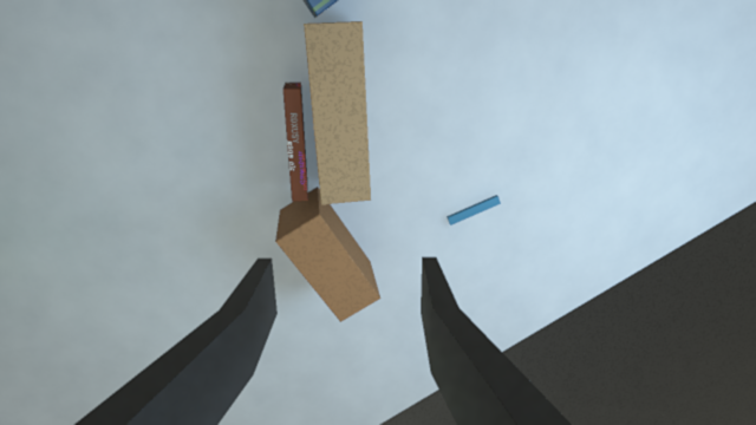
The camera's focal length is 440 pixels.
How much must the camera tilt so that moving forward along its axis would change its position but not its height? 66°
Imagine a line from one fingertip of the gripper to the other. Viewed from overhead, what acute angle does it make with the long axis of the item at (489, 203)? 21°
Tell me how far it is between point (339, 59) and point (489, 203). 24.0 cm
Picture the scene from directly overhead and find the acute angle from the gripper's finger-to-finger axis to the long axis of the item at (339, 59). 88°
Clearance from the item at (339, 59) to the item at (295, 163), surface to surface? 0.8 cm
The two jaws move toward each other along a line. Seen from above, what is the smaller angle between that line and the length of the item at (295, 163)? 89°
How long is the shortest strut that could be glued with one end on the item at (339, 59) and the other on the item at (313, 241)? 0.5 cm
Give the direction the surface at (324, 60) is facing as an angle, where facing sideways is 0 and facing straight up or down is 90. 90°
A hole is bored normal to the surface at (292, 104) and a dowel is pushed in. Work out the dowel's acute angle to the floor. 90°
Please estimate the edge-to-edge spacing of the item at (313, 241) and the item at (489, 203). 10.0 cm
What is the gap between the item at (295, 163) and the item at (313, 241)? 0.8 cm
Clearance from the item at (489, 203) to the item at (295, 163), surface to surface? 16.1 cm
